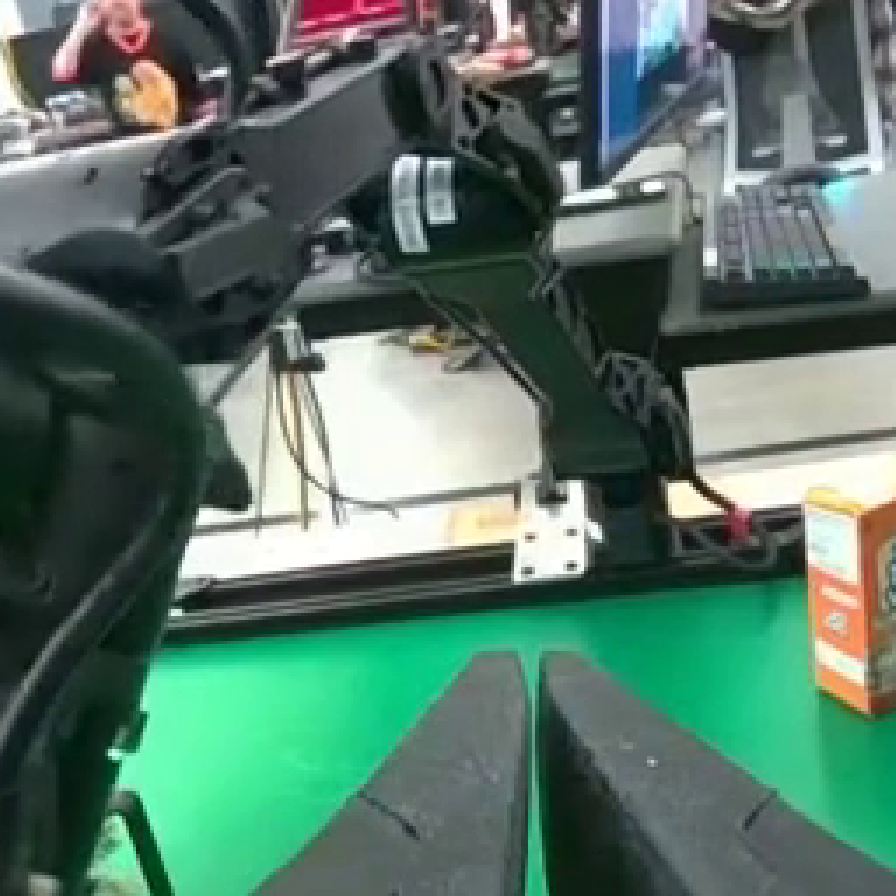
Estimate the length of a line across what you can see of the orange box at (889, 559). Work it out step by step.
Physical size ≈ 13.2 cm
Opposite edges: (889, 467), (889, 712)
Size in pixels = 712 − 467 = 245 px
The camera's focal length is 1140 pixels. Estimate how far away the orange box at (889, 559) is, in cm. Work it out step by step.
Depth = focal length × physical size / size in pixels = 1140 × 13.2 / 245 = 61.4 cm
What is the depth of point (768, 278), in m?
1.104
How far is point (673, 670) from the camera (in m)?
0.680
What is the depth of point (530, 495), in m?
0.901
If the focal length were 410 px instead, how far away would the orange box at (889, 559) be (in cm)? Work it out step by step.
Depth = focal length × physical size / size in pixels = 410 × 13.2 / 245 = 22.1 cm
